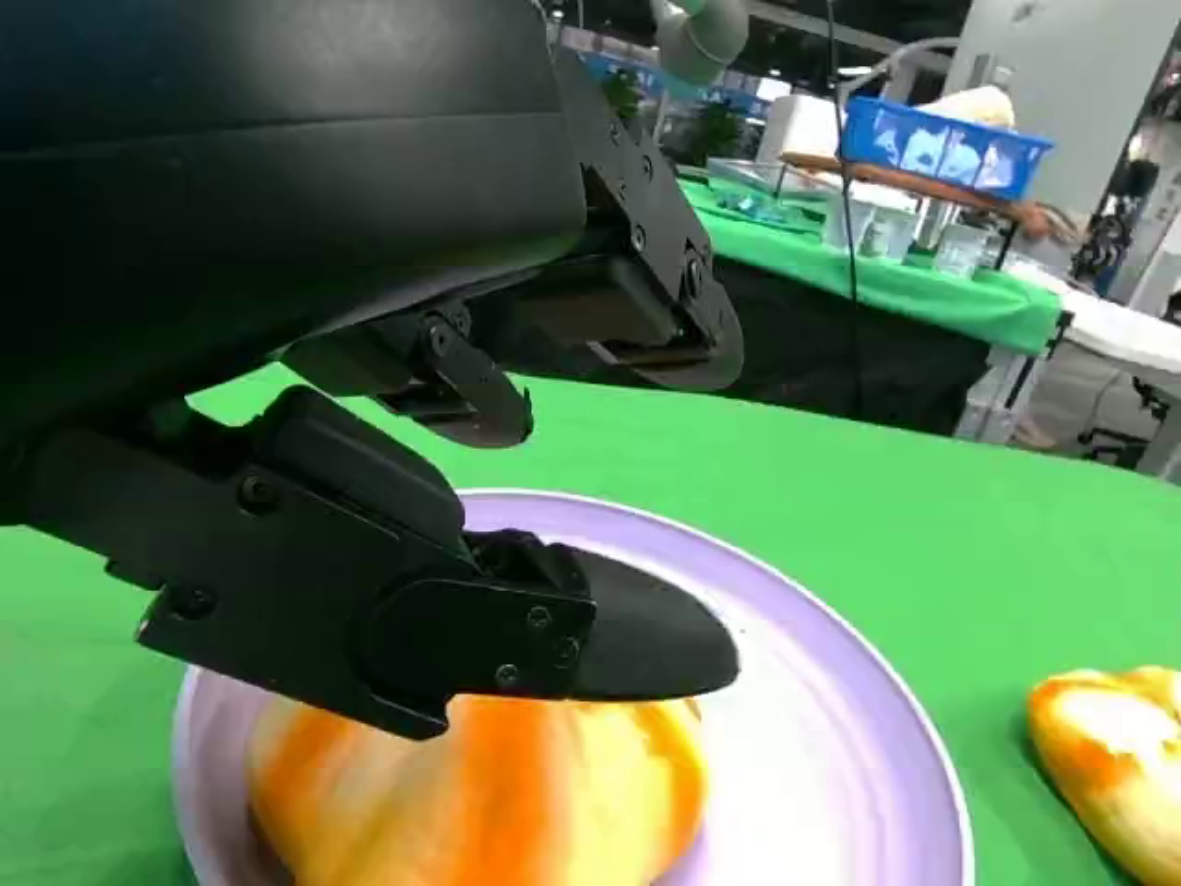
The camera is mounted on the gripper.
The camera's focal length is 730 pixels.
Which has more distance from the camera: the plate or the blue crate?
The blue crate.
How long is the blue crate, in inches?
About 8.6 in.
